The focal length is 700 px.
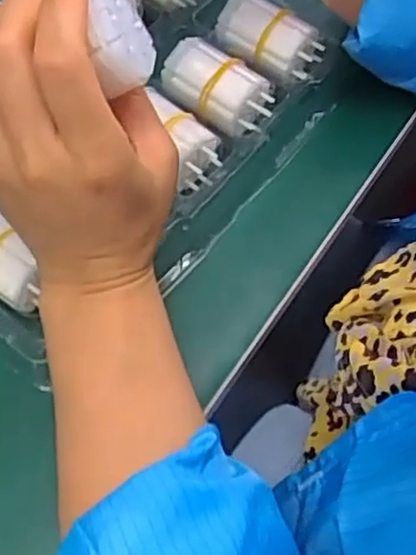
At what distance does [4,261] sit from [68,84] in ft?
0.413

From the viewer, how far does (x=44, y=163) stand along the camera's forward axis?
26.0cm

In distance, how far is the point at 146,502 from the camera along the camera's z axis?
0.266m

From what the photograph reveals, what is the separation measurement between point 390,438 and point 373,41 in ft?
0.708

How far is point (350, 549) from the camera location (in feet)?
0.921

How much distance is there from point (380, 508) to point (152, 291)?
0.131 metres

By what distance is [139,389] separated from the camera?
0.293m

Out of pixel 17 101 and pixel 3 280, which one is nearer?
pixel 17 101

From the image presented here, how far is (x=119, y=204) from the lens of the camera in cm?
27.6

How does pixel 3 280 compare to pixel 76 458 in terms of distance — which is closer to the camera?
pixel 76 458

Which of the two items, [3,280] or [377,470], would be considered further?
[3,280]

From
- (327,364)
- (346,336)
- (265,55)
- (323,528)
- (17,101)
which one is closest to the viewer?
(17,101)

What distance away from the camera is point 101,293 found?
303 millimetres

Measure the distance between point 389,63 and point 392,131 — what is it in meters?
0.056

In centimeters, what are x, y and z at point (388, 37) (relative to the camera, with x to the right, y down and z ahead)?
(10.0, -13.3, 37.7)

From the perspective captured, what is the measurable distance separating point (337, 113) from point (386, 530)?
261mm

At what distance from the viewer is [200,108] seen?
404 millimetres

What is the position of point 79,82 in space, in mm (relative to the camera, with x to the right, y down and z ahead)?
(-45, -68, 243)

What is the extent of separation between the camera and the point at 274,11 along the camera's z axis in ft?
1.372

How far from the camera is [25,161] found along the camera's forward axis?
26.0 cm

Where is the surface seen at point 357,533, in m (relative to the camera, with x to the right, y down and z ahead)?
(0.060, 0.102, 0.282)

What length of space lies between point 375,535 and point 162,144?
0.591ft

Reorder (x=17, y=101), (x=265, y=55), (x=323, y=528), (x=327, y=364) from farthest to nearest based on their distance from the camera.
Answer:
(x=327, y=364) → (x=265, y=55) → (x=323, y=528) → (x=17, y=101)
